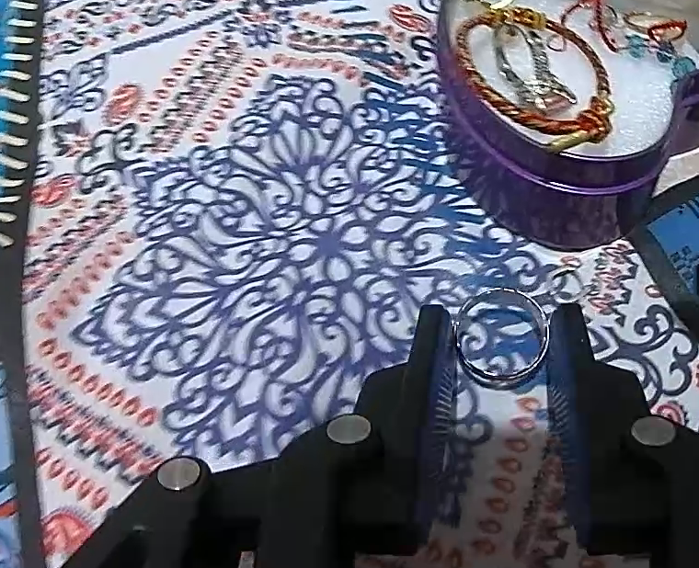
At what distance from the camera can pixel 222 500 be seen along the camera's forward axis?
0.08 meters

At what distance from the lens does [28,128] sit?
17.6 centimetres

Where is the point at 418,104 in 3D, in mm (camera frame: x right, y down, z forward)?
(21, -56, 171)

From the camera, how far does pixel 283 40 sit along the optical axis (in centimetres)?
18.8

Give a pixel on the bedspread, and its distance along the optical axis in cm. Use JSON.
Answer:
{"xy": [208, 158], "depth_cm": 16.6}

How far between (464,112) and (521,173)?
0.071 feet

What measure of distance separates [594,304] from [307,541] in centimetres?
10.0

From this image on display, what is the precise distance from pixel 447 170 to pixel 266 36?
87 millimetres

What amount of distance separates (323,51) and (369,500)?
0.503 ft

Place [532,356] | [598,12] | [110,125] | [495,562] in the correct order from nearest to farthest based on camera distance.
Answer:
[495,562]
[532,356]
[598,12]
[110,125]

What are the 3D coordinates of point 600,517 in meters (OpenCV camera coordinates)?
(0.031, 0.033, 0.066)

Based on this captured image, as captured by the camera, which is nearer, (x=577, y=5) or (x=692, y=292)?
(x=692, y=292)

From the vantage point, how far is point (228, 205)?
0.16 meters

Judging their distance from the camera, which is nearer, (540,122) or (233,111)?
(540,122)

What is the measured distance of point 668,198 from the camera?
141 mm

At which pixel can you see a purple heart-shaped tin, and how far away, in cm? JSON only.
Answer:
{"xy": [576, 178], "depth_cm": 11.9}

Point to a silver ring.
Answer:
[503,332]

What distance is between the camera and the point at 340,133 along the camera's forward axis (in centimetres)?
16.7

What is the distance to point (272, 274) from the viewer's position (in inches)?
5.75

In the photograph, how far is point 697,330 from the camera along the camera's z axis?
4.91 inches

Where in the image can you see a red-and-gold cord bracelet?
(533, 73)
